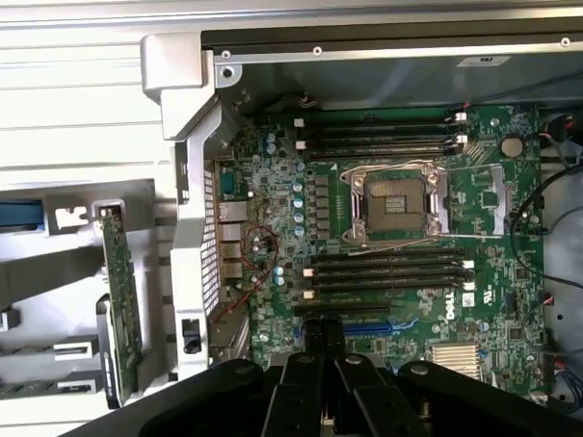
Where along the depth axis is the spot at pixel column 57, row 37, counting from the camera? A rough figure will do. 37 cm.
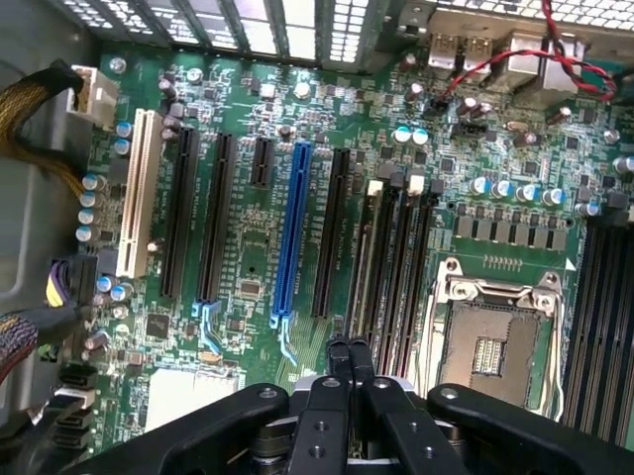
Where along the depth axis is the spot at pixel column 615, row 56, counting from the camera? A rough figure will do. 19 cm.
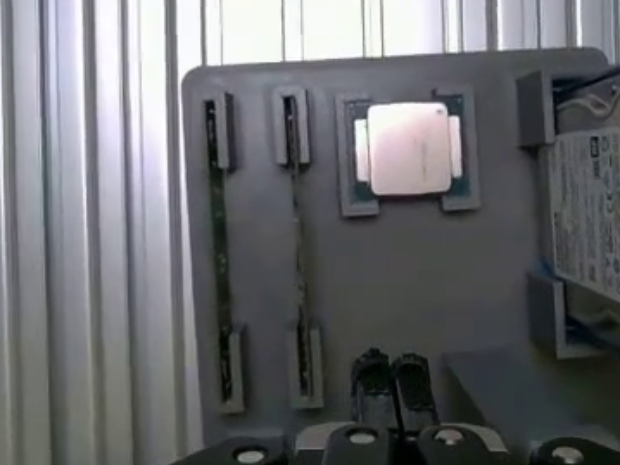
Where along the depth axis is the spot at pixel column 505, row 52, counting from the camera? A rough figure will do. 32 cm.
